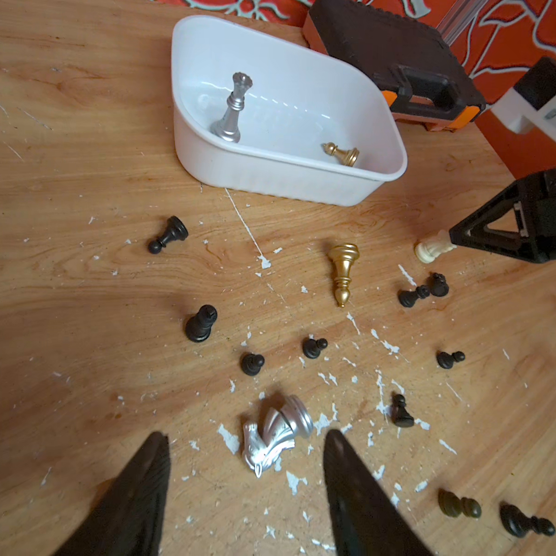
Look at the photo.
If the hand keeps moving straight where it points, how far until the fingertips are level with the toppled silver knight located at (274, 434)?
8.1 cm.
side-to-side offset of the toppled silver knight located at (274, 434) from fingertips
Right 2.1 cm.
